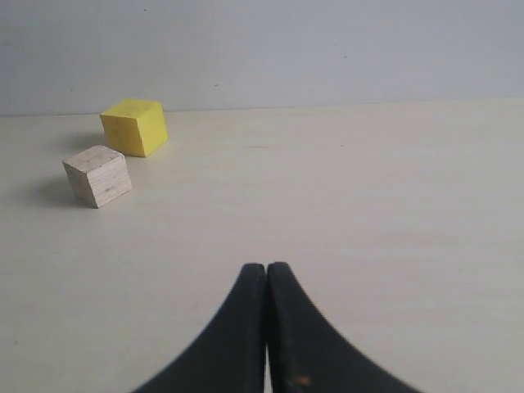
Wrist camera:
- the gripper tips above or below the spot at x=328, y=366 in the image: Above.
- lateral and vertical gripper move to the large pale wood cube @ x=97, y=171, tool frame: 181 millimeters to the left, then 76 millimeters down.
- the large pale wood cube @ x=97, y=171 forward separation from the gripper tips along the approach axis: 332 millimeters.
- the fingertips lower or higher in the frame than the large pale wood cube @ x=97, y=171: Lower.
